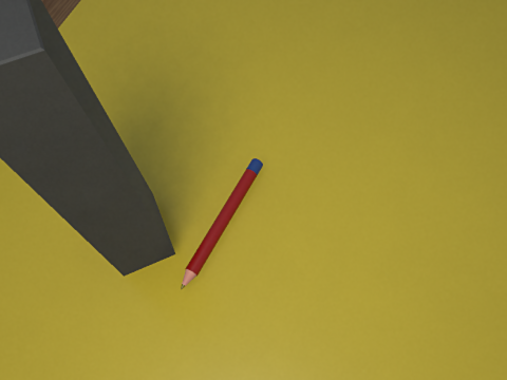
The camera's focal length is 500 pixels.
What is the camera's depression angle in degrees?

~63 deg

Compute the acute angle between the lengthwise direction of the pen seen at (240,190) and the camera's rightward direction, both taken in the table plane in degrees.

~62 deg

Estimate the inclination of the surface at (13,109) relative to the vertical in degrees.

~0 deg

